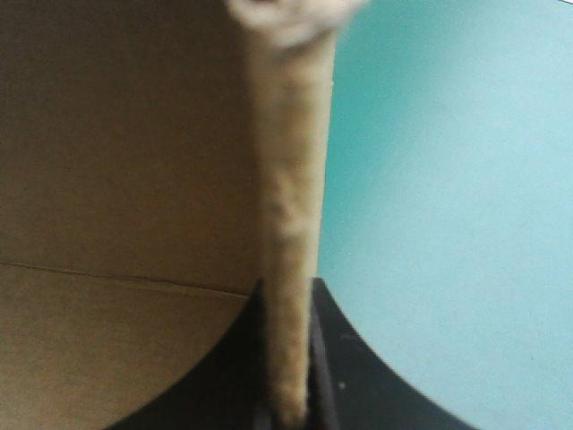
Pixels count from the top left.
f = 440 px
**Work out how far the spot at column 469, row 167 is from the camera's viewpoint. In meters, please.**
0.269

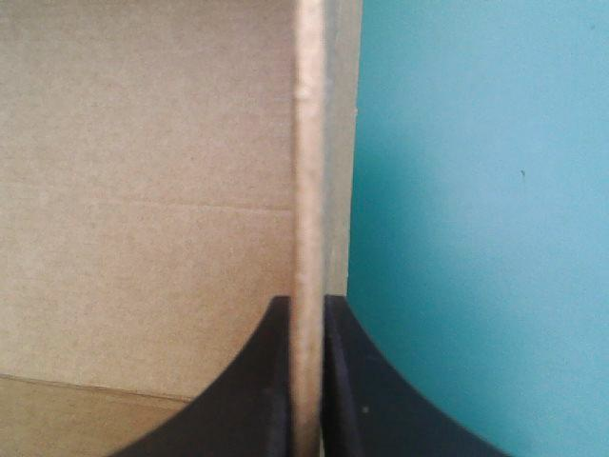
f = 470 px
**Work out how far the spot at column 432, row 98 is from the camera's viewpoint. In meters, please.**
0.301

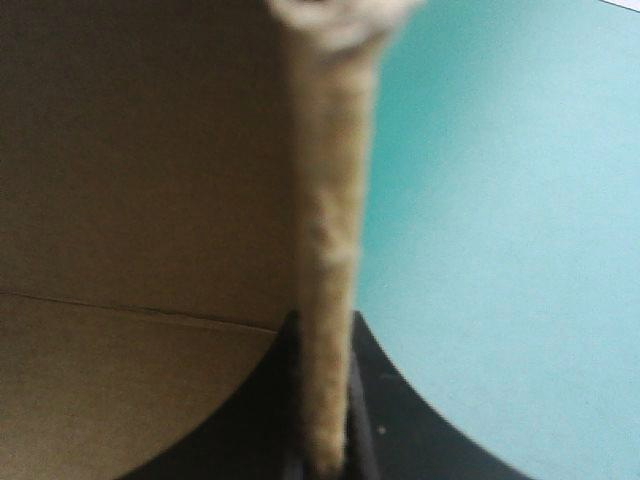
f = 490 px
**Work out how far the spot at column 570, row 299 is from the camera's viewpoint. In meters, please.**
0.236

